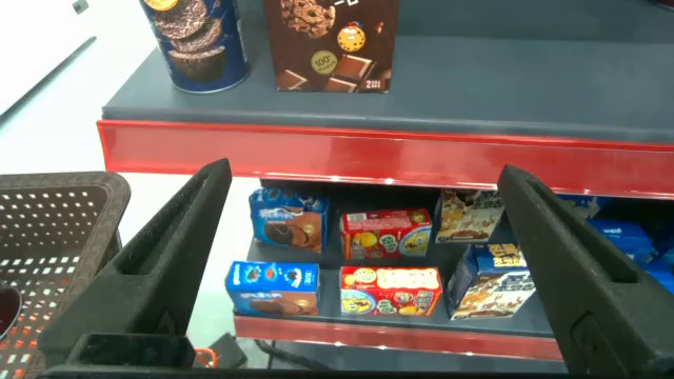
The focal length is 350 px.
which is deeper point column 502, row 316 or point column 276, row 38

Point column 502, row 316

Does the camera see point column 636, row 36 from a shorter distance than point column 153, row 100? (yes/no)

No

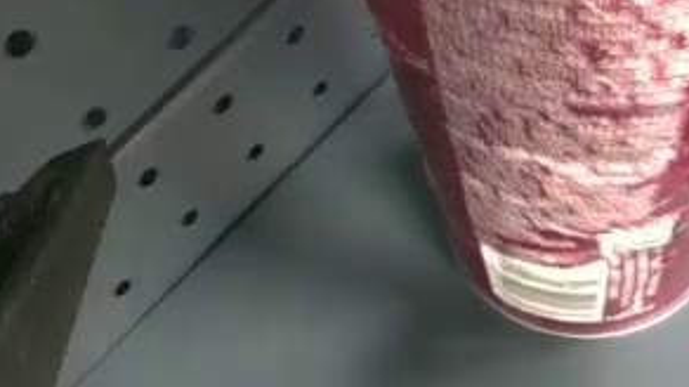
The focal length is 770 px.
which is deeper point column 350, row 213 or the dark red chip can near column 588, row 46

Point column 350, row 213

Does the camera see point column 631, row 1 from a shorter distance than point column 520, row 385? (yes/no)

Yes

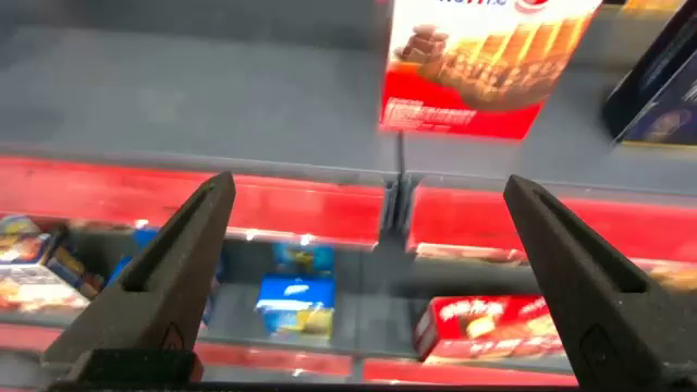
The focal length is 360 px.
which is deeper the red-and-white wafer box near column 478, row 65 or point column 164, row 244

The red-and-white wafer box near column 478, row 65

Does the camera see point column 489, row 174 from a shorter distance than point column 543, row 269? (yes/no)

No

